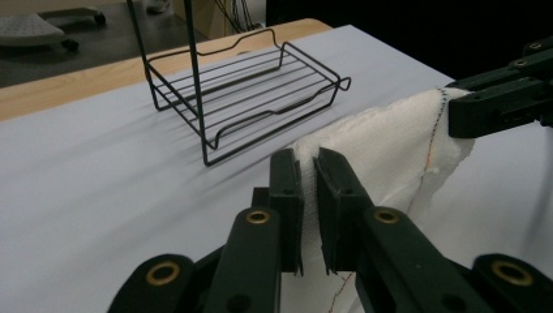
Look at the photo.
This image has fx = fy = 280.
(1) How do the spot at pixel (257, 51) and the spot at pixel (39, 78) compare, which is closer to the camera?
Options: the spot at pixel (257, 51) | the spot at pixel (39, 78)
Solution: the spot at pixel (257, 51)
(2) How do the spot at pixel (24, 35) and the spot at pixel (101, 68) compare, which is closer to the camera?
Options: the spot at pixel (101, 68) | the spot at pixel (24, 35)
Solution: the spot at pixel (101, 68)
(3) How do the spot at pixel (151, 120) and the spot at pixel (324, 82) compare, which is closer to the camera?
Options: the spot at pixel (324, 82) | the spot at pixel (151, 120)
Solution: the spot at pixel (151, 120)
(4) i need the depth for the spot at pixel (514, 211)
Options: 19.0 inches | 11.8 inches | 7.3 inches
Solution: 11.8 inches
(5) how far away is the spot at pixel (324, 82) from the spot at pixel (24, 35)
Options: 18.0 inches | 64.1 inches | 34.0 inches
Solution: 64.1 inches
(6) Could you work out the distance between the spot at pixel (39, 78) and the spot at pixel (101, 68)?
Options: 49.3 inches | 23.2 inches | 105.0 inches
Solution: 49.3 inches
